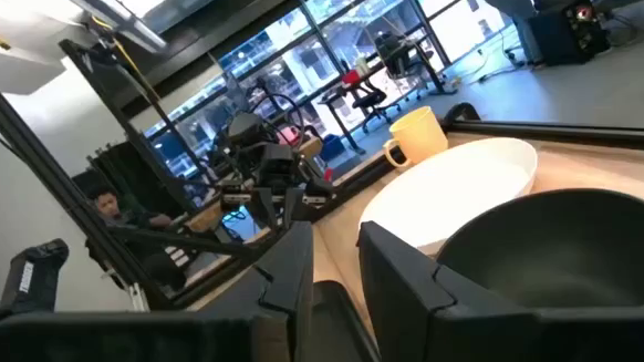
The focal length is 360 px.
[request] Which is nearer in depth, point <335, 132> or point <619, 64>?
[reply] point <619, 64>
[request] How long would a straight line from point <243, 27> to point <619, 64> be, in centimeters? Digits only.
[reply] 350
[request] Given point <581, 286> and point <191, 125>, return the one closer to the camera.
[reply] point <581, 286>
[request] Assess if point <450, 219> is at a larger distance from the camera than point <243, 27>. Reply YES or NO.
[reply] NO
[request] For this image, determine the depth of point <477, 7>. [centimeters] Digits only.
[reply] 439
